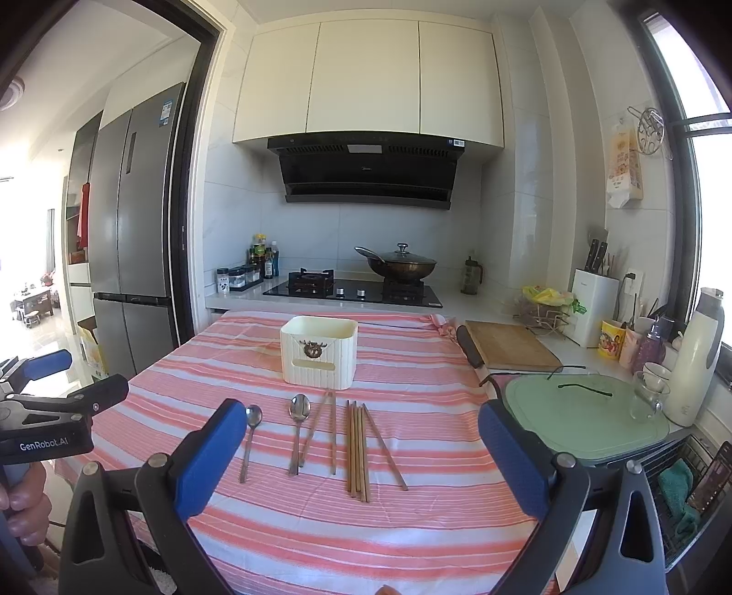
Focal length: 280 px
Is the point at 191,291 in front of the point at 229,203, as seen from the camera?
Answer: yes
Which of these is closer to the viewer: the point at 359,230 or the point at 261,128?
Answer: the point at 261,128
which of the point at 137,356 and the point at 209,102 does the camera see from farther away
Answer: the point at 137,356
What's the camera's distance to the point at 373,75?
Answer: approximately 35.8 inches
